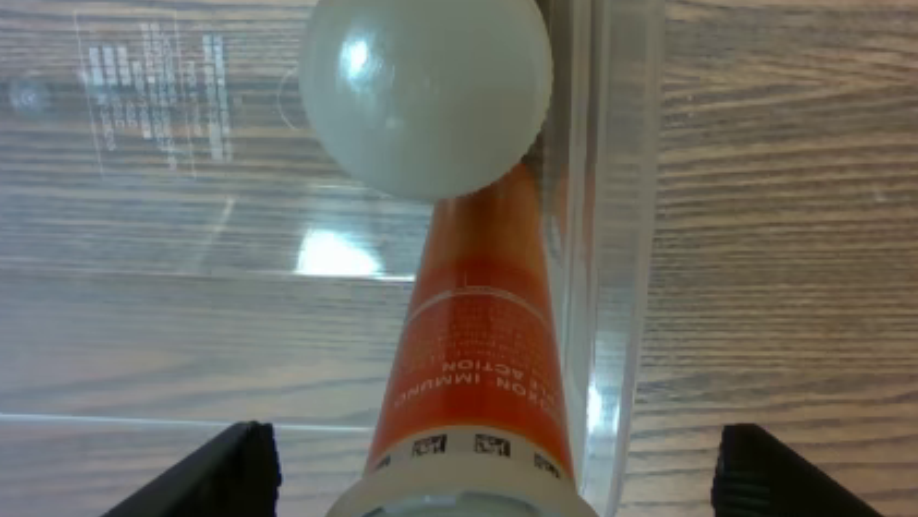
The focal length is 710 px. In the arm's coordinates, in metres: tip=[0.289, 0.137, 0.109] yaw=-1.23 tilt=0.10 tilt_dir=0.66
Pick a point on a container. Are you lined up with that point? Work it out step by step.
Container: pixel (105, 271)
Going straight down, the gripper lands at: (482, 464)
Error right in the image: about -0.125 m
Error up in the image: about -0.031 m (measured parallel to the ground, though from here the point appears above the landing spot)
Image right, in the arm's axes = (cos(yaw), sin(yaw)) = (cos(-1.23), sin(-1.23)) = (0.334, -0.942)
Image up, in the arm's axes = (-sin(yaw), cos(yaw)) = (0.942, 0.334)
Move = error right * image right + error up * image up = -0.125 * (0.334, -0.942) + (-0.031) * (0.942, 0.334) = (-0.071, 0.107) m
Goal = tip + move = (0.289, 0.137) + (-0.071, 0.107) = (0.218, 0.244) m
Distance to move = sqrt((-0.071)^2 + 0.107^2) = 0.128 m
Lined up (within 0.02 m)? 0.128 >= 0.02, so no
